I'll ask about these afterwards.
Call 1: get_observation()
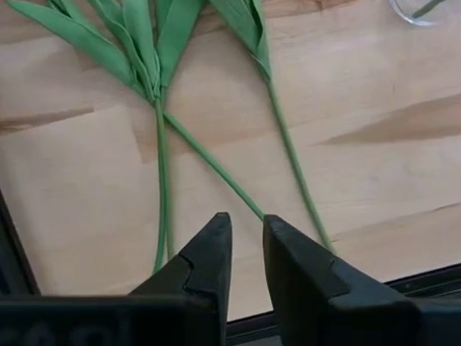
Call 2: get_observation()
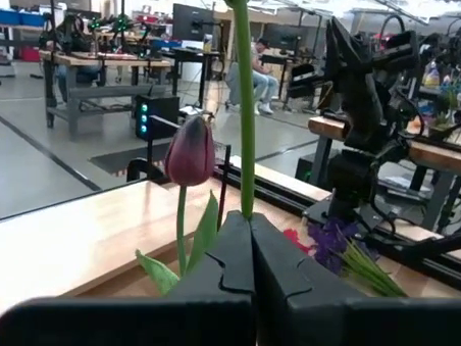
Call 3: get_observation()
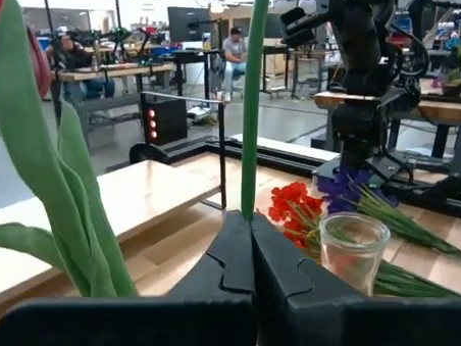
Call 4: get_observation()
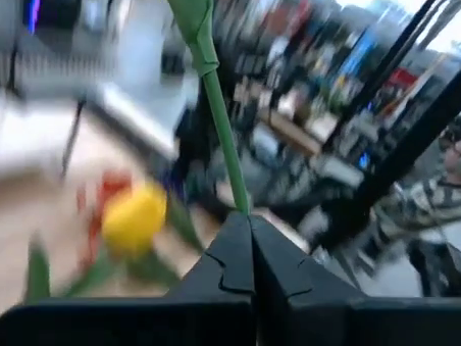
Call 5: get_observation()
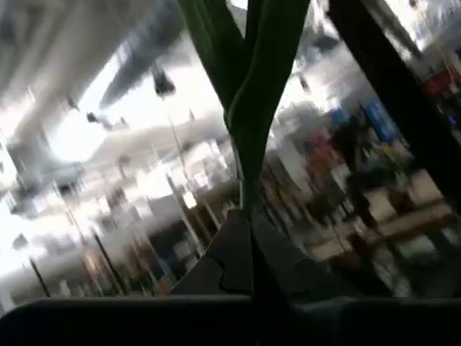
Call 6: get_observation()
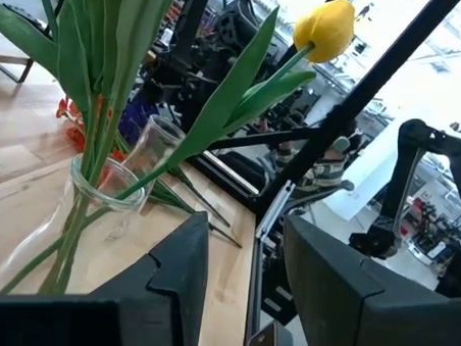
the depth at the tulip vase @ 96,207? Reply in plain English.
The tulip vase @ 96,207 has a depth from the camera of 0.184 meters.
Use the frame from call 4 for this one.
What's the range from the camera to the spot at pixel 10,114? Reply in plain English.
From where the picture was taken, the spot at pixel 10,114 is about 0.627 meters away.
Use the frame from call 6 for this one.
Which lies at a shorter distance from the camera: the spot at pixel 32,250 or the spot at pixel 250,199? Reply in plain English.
Comparing how far the spot at pixel 32,250 and the spot at pixel 250,199 are from the camera, the nearer is the spot at pixel 32,250.
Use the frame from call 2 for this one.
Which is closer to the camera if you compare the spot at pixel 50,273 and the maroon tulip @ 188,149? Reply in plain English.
Between the spot at pixel 50,273 and the maroon tulip @ 188,149, the lens is nearest to the maroon tulip @ 188,149.
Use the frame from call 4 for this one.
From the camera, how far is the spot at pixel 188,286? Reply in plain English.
Seen from the camera, the spot at pixel 188,286 lies at a depth of 0.061 meters.
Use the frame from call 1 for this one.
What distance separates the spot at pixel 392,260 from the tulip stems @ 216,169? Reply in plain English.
Between the spot at pixel 392,260 and the tulip stems @ 216,169, the distance is 0.157 meters.
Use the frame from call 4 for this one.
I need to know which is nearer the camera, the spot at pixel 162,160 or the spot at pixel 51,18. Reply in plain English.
Out of the spot at pixel 162,160 and the spot at pixel 51,18, closest to the camera is the spot at pixel 162,160.
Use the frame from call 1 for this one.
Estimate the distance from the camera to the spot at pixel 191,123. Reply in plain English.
Measured from the camera, the spot at pixel 191,123 is 0.233 meters away.
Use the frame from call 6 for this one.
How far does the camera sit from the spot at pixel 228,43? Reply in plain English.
The distance from the camera to the spot at pixel 228,43 comes out to 0.583 meters.
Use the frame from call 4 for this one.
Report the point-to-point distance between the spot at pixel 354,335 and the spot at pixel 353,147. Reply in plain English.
distance from the spot at pixel 354,335 to the spot at pixel 353,147 is roughly 2.400 meters
